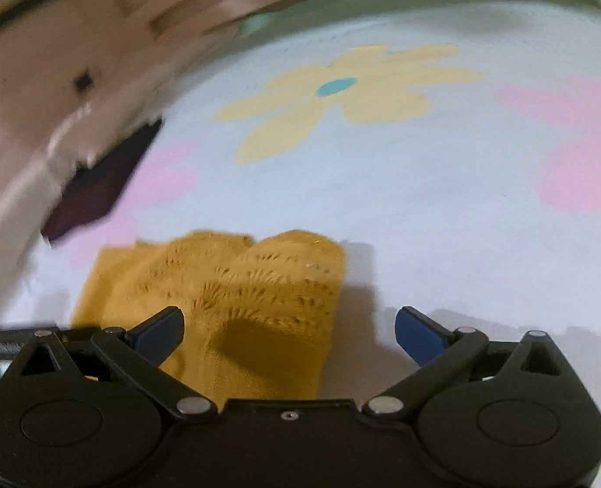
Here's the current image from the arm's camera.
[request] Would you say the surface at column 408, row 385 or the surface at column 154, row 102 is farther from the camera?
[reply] The surface at column 154, row 102.
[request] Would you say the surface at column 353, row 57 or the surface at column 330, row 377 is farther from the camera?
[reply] The surface at column 353, row 57.
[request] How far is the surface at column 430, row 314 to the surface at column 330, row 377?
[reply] 5.9 cm.
